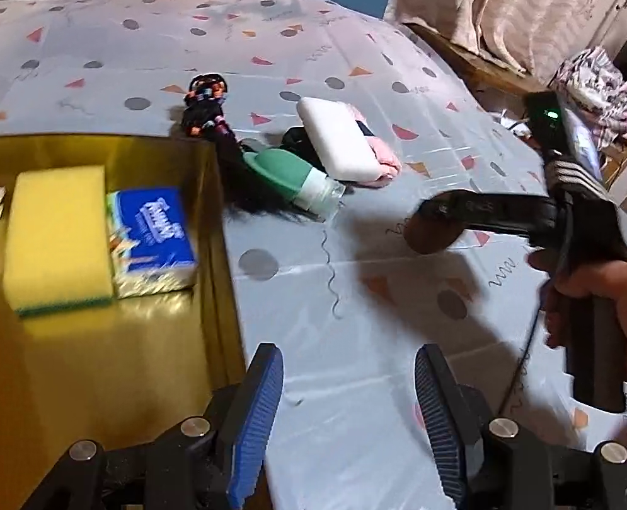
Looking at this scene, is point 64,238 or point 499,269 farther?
point 499,269

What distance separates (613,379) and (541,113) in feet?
0.591

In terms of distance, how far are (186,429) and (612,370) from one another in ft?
0.779

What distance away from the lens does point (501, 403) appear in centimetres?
25.7

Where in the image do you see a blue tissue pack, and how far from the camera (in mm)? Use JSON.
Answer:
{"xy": [152, 242], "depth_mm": 225}

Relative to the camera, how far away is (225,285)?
0.664 ft

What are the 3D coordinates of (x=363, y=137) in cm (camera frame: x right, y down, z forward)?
(4.8, -11.5, 36.6)

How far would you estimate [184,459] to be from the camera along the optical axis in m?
0.068

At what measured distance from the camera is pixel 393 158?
38.3 centimetres

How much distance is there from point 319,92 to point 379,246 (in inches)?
11.25

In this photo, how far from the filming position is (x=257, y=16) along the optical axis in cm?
66.3

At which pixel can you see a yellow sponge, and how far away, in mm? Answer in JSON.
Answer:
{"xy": [58, 238], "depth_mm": 196}

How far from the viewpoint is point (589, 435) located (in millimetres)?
252

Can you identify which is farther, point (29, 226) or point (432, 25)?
point (432, 25)

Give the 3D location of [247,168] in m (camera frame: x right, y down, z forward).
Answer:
(-0.053, -0.068, 0.302)

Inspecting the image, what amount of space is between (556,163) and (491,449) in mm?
202

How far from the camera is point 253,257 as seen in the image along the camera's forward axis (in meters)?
0.285

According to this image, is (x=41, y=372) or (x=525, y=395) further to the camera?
(x=525, y=395)

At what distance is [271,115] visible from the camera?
0.434m

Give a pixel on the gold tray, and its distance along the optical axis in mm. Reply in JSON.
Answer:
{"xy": [61, 377], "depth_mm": 177}
